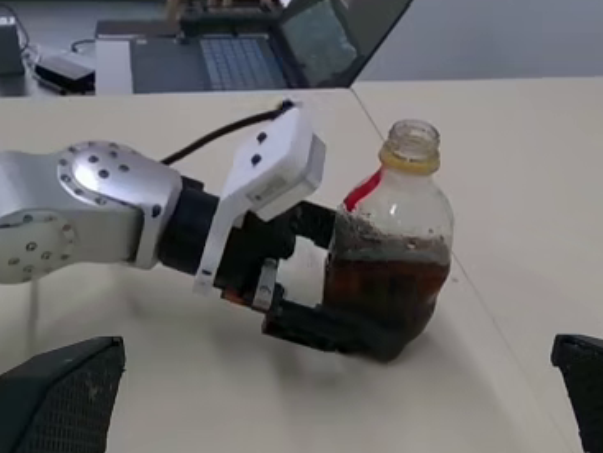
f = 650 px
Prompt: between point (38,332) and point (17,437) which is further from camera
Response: Point (38,332)

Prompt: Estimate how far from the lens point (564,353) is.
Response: 10.2 centimeters

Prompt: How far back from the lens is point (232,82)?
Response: 101.2 centimeters

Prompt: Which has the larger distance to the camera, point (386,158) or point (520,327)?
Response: Point (520,327)

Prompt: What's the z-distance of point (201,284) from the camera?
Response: 36.3 centimeters

